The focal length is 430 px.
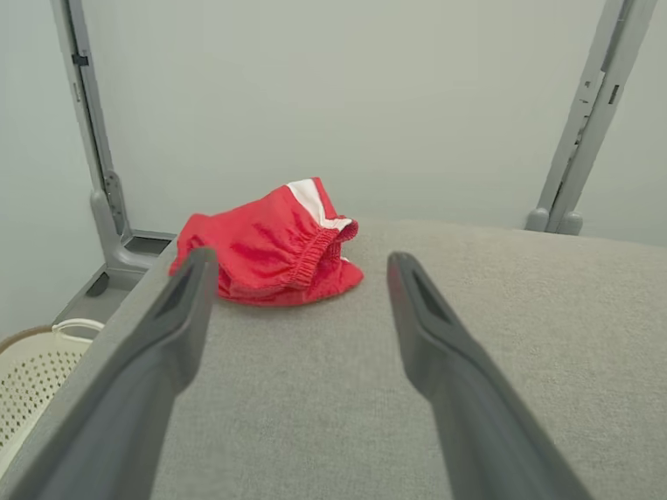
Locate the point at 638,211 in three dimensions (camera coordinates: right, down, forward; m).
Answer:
(0.629, -0.081, 0.934)

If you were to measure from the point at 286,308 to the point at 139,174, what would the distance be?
72.9 centimetres

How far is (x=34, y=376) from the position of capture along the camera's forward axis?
0.635 m

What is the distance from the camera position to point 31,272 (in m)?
0.679

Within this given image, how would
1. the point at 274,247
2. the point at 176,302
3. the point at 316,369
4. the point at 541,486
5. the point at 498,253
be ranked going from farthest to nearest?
the point at 498,253 → the point at 274,247 → the point at 316,369 → the point at 176,302 → the point at 541,486

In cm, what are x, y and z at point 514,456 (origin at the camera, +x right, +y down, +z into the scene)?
(2.6, 3.0, 6.5)

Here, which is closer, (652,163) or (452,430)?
(452,430)

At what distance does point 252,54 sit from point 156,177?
0.371 metres

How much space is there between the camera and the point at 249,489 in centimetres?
28.1

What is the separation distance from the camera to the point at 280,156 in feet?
3.040

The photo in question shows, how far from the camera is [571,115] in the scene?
2.786 ft

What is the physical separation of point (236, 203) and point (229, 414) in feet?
2.373

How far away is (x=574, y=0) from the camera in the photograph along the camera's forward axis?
745 millimetres

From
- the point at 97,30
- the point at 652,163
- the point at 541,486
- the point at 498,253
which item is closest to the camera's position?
the point at 541,486

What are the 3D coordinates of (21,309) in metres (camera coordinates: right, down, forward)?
(-0.526, 0.102, 0.663)

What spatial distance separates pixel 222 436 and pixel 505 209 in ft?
2.712

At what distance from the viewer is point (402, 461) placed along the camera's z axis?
0.994 ft

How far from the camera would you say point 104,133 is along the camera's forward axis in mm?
912

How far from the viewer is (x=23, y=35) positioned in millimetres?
601

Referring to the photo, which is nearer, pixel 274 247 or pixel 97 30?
pixel 274 247

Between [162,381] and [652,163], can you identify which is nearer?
[162,381]

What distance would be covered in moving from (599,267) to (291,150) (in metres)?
0.608

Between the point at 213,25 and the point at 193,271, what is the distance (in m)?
0.843
